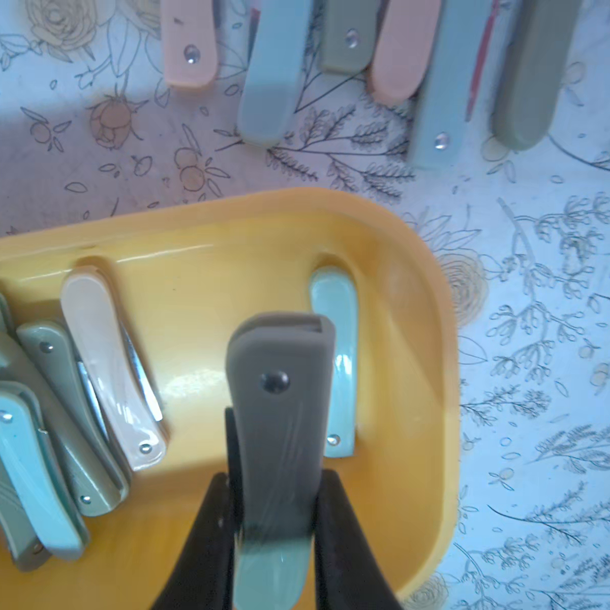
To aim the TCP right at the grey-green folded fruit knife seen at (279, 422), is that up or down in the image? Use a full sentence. In the camera picture, the jaws need to travel toward the grey-green folded fruit knife by going up.
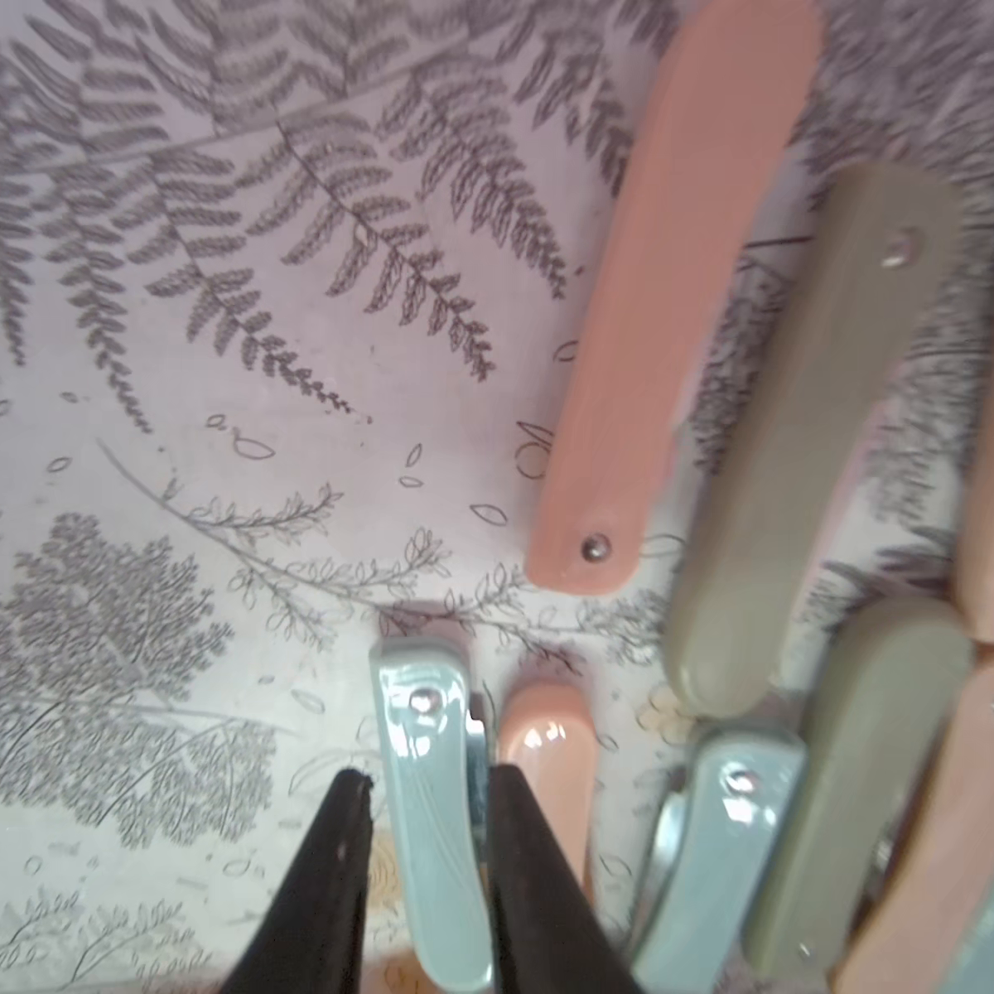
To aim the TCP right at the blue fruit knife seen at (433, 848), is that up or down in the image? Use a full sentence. In the camera picture, the jaws need to travel toward the blue fruit knife seen at (433, 848) by going down.
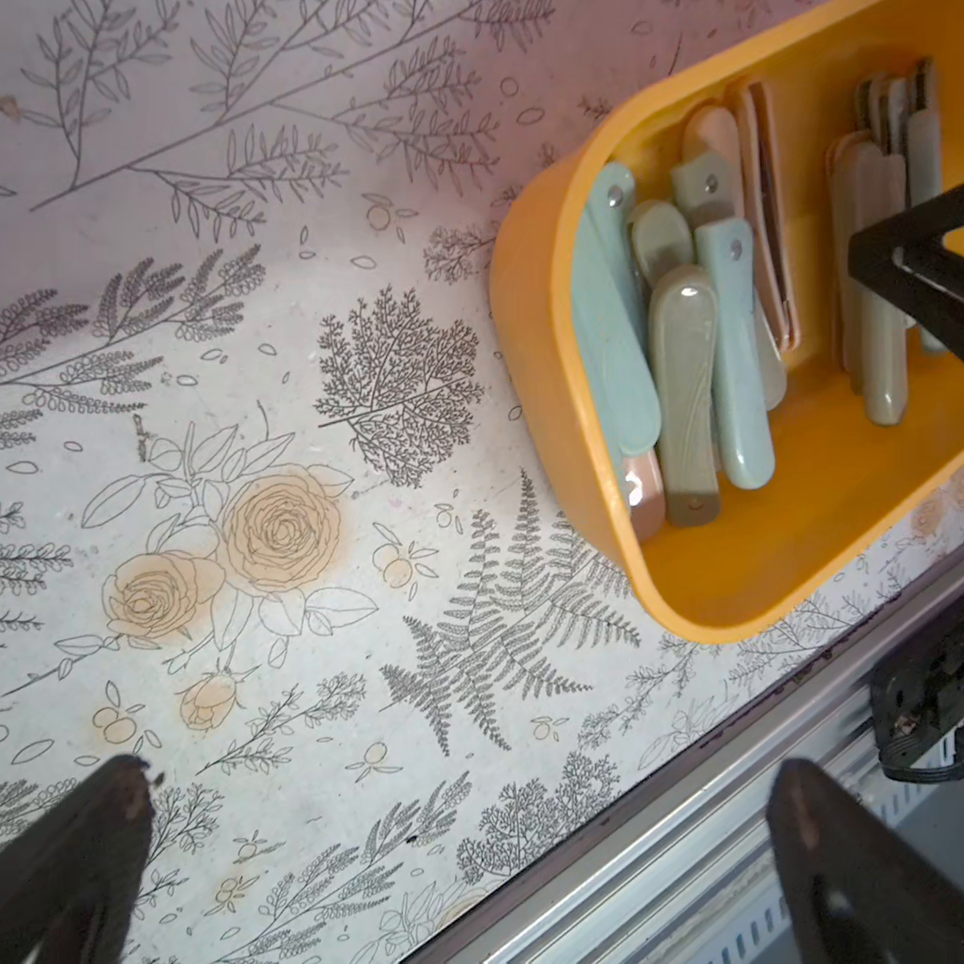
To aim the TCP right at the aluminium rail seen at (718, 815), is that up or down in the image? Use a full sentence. In the camera picture, the jaws need to travel toward the aluminium rail seen at (718, 815) by going down.
